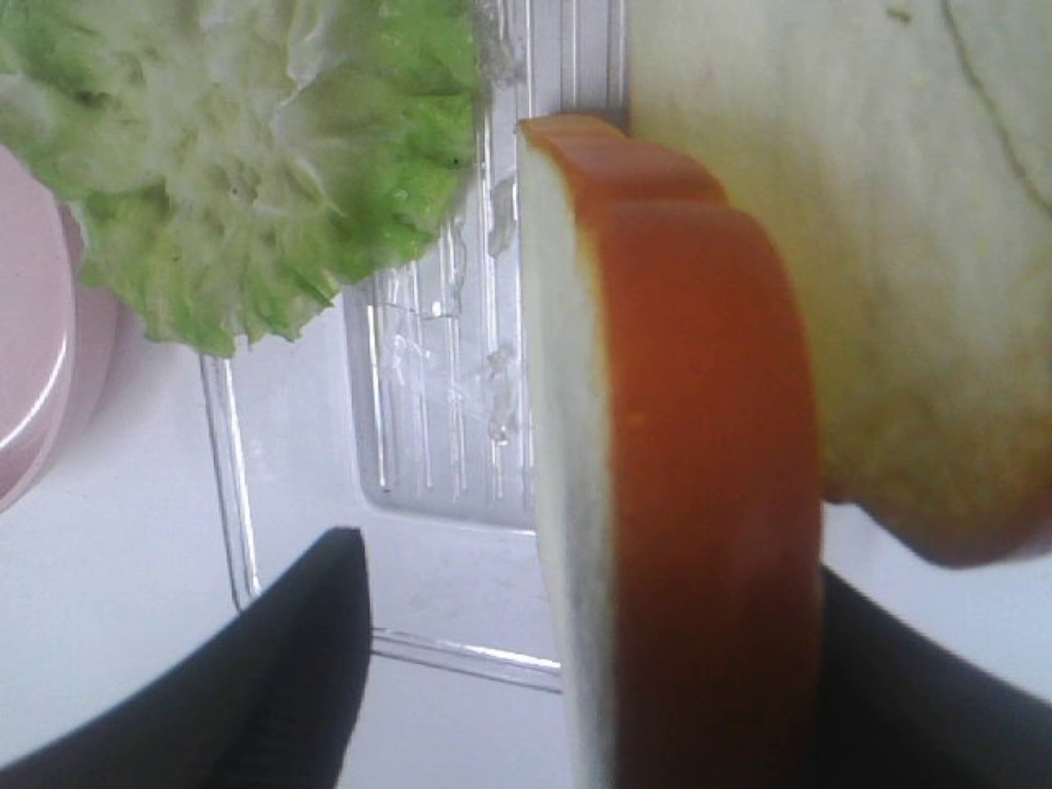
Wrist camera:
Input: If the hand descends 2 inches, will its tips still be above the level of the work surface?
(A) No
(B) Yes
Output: B
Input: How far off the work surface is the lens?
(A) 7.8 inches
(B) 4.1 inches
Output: A
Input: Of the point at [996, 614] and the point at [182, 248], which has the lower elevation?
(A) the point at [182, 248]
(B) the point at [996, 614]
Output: B
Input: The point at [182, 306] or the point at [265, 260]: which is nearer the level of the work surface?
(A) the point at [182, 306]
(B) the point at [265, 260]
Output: B
